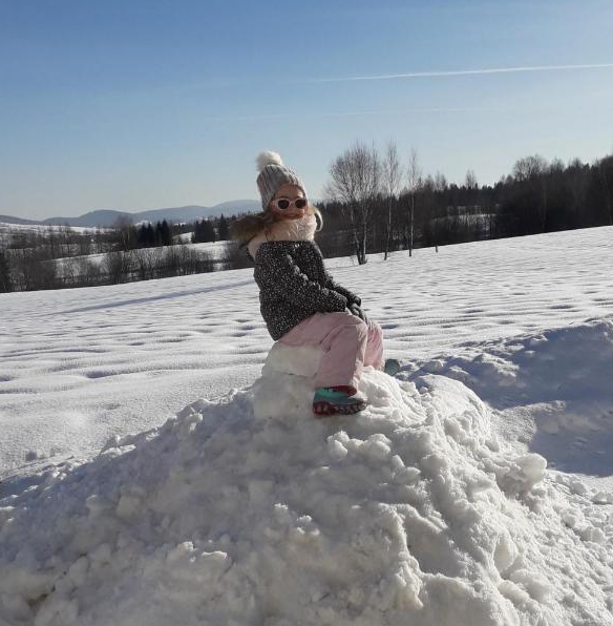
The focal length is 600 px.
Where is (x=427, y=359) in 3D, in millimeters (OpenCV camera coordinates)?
(1201, 451, 5908)

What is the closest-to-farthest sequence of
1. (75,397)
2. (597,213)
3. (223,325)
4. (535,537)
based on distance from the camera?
(535,537) → (75,397) → (223,325) → (597,213)

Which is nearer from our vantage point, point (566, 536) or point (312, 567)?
point (312, 567)

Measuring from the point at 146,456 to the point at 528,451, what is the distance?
3.12 meters

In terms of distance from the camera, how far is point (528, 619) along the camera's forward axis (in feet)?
7.30

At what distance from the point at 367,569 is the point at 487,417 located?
293 centimetres

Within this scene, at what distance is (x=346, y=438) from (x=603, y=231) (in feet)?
88.2

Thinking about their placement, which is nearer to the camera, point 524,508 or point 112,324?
point 524,508

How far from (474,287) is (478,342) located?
569 centimetres

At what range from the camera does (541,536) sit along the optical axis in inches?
108

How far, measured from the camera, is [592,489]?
4.09m

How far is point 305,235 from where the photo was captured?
10.6 feet

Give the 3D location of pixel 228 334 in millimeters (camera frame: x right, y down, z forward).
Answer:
(-1055, 274, 8306)

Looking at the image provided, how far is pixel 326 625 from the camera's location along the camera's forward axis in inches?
83.3

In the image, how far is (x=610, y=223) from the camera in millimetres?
44855

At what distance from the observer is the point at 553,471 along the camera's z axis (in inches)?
170

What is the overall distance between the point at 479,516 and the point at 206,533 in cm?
106

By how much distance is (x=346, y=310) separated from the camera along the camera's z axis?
3115 mm

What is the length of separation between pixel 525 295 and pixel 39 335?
7.81 metres

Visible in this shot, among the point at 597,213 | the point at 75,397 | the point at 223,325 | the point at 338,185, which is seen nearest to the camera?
the point at 75,397

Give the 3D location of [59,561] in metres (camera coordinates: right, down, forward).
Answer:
(-0.96, 0.96, 2.49)

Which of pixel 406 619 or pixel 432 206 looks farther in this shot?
pixel 432 206

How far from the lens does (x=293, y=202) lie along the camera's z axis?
3.16 metres
